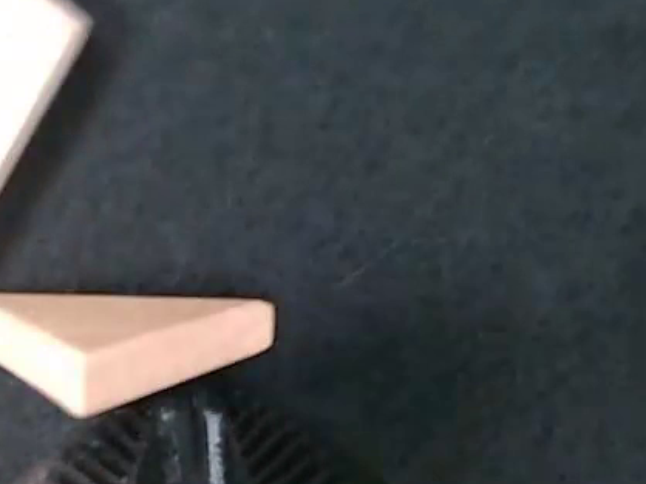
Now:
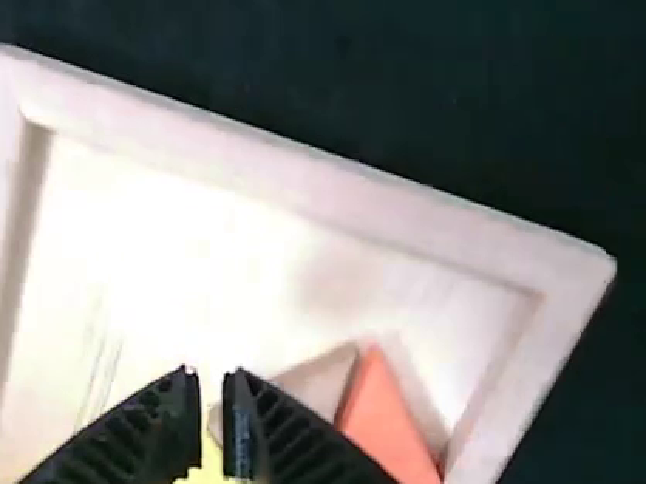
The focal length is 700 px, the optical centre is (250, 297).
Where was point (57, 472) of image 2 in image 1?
on the gripper
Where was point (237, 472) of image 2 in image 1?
on the gripper
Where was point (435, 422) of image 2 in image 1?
out of view
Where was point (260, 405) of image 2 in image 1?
on the gripper
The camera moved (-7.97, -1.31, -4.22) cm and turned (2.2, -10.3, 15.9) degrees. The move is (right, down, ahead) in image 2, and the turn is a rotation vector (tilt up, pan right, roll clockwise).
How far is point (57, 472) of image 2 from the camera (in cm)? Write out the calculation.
Same point in image 1: it moves with the camera, so can't triangulate
Depth: about 10.2 cm
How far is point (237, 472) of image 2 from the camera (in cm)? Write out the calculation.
Same point in image 1: it moves with the camera, so can't triangulate
Depth: about 11.3 cm
